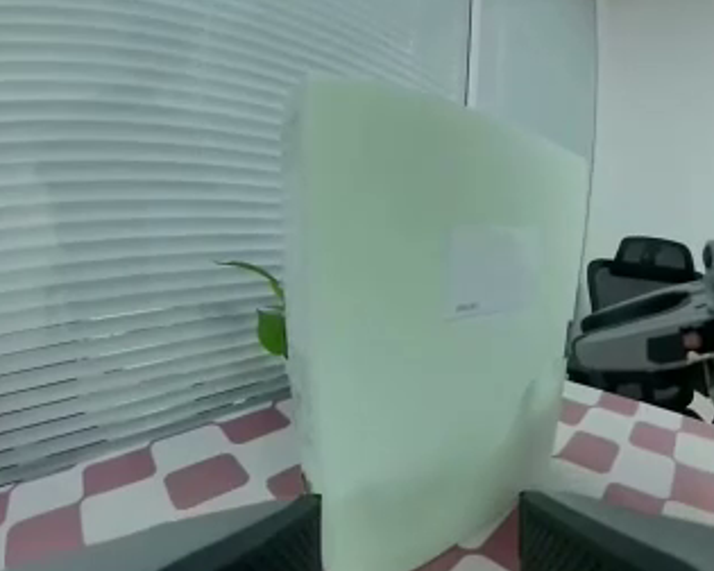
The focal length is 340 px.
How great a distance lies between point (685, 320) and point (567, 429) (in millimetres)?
306

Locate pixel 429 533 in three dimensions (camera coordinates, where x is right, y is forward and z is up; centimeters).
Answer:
(4.9, 21.1, -18.6)

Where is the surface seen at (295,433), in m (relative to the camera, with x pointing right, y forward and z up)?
(-0.084, 0.421, -0.191)

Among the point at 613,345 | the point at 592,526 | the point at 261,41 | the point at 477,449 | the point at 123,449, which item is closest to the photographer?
the point at 592,526

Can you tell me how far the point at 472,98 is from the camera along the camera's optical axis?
73.3 cm

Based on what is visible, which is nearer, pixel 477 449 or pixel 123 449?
pixel 477 449

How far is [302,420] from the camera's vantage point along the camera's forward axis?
0.18 meters

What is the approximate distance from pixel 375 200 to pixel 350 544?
0.675ft

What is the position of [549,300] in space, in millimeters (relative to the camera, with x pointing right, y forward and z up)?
(147, 235, -9)

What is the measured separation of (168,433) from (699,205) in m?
2.02

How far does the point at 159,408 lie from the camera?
0.44 metres

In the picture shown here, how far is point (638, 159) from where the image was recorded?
50.35 inches

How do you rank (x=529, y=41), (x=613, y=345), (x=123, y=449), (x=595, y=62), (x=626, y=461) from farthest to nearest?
(x=595, y=62), (x=529, y=41), (x=123, y=449), (x=626, y=461), (x=613, y=345)

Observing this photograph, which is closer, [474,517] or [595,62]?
[474,517]

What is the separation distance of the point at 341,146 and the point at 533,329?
0.19 meters

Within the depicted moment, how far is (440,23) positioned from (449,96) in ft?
0.54

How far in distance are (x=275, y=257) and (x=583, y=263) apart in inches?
62.27

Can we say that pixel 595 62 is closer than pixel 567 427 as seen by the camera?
No

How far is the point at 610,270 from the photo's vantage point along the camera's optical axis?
1215 millimetres

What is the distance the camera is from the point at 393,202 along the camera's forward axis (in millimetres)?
161

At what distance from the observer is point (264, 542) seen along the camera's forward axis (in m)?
0.06

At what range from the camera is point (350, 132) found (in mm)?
148

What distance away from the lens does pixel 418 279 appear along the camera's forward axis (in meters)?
0.17
